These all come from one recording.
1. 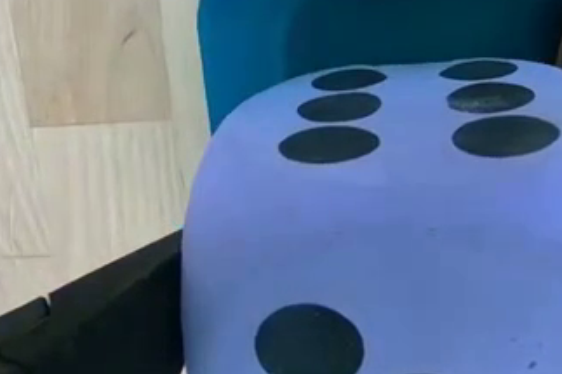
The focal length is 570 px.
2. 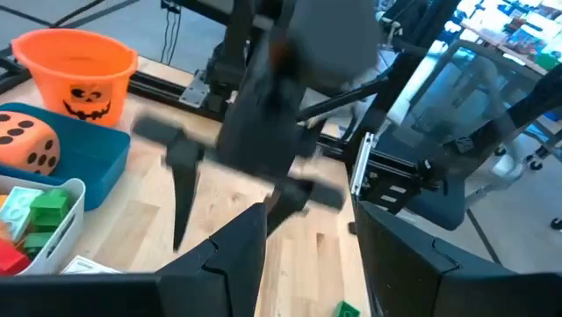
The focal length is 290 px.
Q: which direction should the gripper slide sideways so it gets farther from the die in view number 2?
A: Right.
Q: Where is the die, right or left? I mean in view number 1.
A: Right.
